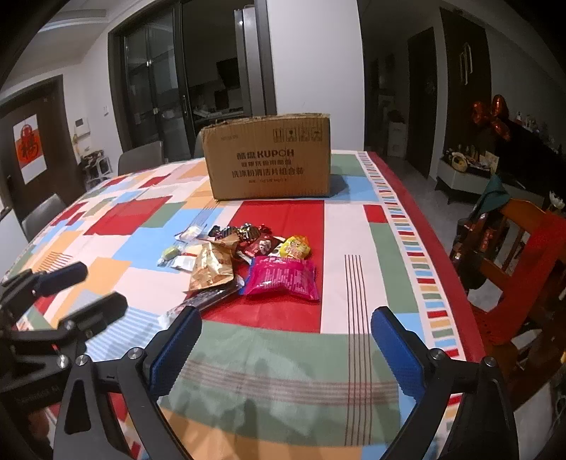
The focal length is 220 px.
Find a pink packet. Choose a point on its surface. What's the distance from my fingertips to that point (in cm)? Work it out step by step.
Where the fingertips would meet: at (288, 303), depth ≈ 12.9 cm
Pink packet: at (289, 275), depth ≈ 22.2 cm
Forward = object depth - fingertip depth = 22.2 - 12.9 = 9.3 cm
Right of the fingertips ≈ 0.2 cm
Down from the fingertips ≈ -0.4 cm
Distance = sqrt(forward^2 + right^2 + down^2) = sqrt(9.3^2 + 0.2^2 + (-0.4)^2) = 9.3 cm
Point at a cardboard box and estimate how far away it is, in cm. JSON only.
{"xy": [258, 157], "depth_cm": 36.5}
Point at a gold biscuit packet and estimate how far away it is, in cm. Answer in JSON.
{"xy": [213, 264], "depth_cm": 23.4}
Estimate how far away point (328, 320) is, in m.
0.20
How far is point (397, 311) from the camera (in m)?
0.20
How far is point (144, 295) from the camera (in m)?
0.24
